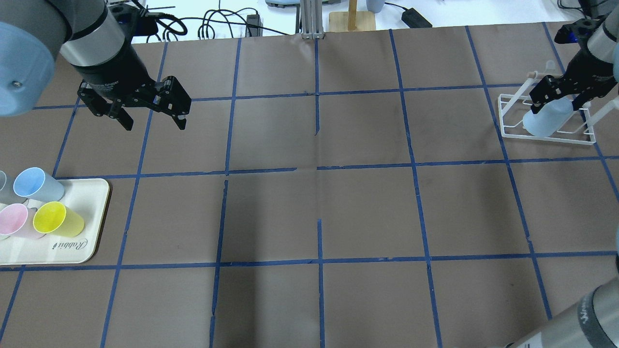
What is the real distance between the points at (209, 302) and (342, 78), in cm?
69.8
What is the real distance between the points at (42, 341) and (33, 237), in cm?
24.9
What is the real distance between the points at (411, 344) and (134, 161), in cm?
82.0
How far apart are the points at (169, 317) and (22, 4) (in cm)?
66.2
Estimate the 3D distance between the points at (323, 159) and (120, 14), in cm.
55.2
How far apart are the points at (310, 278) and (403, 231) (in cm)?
24.5
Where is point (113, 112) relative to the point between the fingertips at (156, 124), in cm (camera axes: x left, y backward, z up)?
4.4, 5.0, 1.2
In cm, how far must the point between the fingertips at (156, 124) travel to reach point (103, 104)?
8.2
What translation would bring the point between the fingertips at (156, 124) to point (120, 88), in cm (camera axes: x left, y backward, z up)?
-1.1, 13.0, 2.9
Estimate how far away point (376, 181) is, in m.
0.861
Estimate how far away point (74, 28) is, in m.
0.360
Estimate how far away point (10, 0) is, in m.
0.275
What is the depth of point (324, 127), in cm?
93.7
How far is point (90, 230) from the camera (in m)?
0.842
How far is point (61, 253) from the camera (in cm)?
82.7
